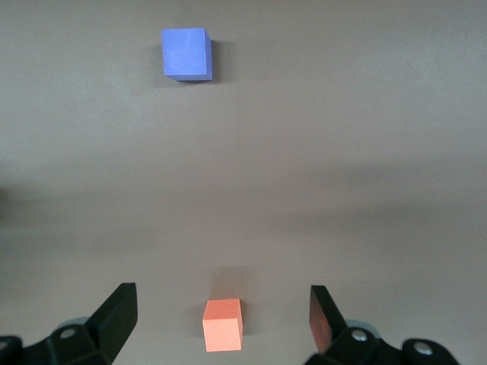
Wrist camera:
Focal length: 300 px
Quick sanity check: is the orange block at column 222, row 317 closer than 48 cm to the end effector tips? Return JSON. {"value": true}
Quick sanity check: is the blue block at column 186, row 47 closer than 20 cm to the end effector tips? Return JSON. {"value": false}
